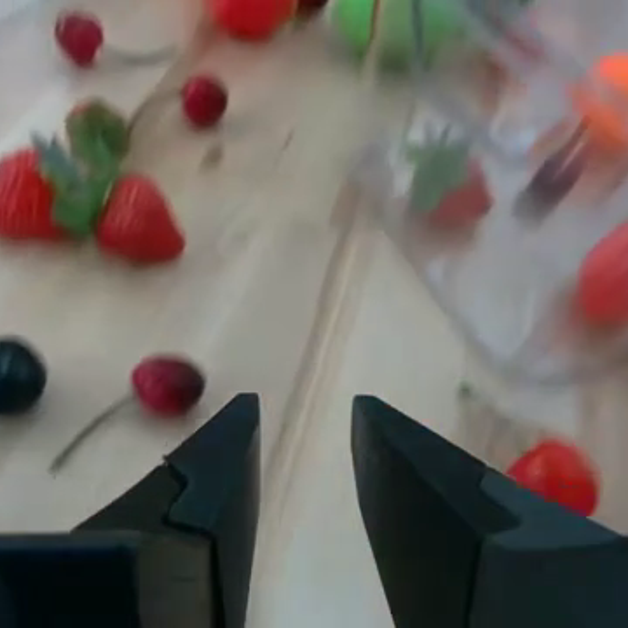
In this photo, the way the strawberry at (x=140, y=236) must go, left or right, to reach the dark cherry at (x=0, y=375) is left.
The way the dark cherry at (x=0, y=375) must go, vertically in the frame, to land at the strawberry at (x=140, y=236) is up.
